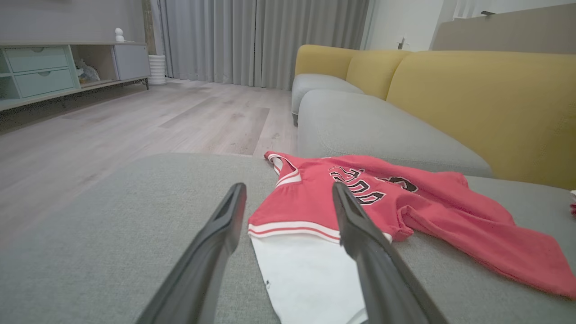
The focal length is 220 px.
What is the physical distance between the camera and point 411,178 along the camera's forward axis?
1.167ft

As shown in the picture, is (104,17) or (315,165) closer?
(315,165)

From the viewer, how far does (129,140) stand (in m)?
1.296

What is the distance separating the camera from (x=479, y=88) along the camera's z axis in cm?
78.7

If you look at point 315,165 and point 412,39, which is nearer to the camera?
point 315,165

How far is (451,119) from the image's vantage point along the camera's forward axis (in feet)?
2.978

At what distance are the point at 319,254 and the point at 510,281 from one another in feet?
0.674

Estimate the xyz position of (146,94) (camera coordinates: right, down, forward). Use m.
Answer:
(-1.515, -0.826, 2.321)

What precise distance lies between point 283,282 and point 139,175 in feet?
0.993

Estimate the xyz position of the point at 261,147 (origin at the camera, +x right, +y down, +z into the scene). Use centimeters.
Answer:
(-16.6, -15.2, 140.6)

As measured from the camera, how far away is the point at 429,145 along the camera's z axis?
677 mm

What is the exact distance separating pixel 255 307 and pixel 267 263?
0.136 feet

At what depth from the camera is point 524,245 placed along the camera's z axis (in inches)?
9.82

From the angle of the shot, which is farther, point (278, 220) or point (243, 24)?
point (243, 24)

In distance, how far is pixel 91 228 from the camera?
244 mm

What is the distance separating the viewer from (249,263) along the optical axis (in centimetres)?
21.6

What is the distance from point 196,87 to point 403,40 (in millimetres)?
2526

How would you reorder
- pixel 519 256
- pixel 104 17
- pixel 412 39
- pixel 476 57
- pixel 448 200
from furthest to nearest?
pixel 104 17 > pixel 412 39 > pixel 476 57 > pixel 448 200 > pixel 519 256

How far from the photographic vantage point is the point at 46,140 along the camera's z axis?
1.196m

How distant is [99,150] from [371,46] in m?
3.050

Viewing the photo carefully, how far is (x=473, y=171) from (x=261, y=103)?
87.18 inches

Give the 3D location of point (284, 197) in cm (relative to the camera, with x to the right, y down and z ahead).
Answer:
(-0.4, 3.4, 28.2)

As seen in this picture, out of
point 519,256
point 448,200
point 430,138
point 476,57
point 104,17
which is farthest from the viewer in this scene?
point 104,17
